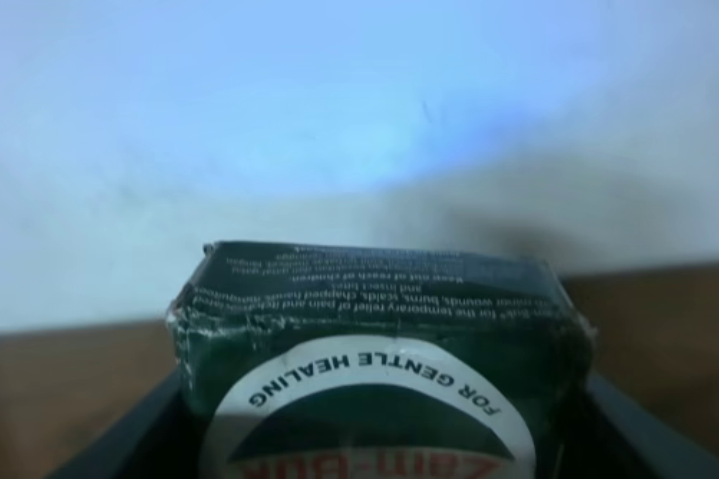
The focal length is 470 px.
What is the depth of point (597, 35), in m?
0.199
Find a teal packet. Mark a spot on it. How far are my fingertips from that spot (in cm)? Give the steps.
Where the fingertips would meet: at (356, 389), depth ≈ 9.5 cm
Teal packet: at (385, 363), depth ≈ 6.6 cm
Forward = object depth - fingertip depth = 6.6 - 9.5 = -2.9 cm
Right of the fingertips ≈ 0.4 cm
Down from the fingertips ≈ -1.4 cm
Total distance = sqrt(forward^2 + right^2 + down^2) = sqrt((-2.9)^2 + 0.4^2 + (-1.4)^2) = 3.2 cm
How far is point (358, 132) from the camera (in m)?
0.248
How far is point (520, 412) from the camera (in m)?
0.068
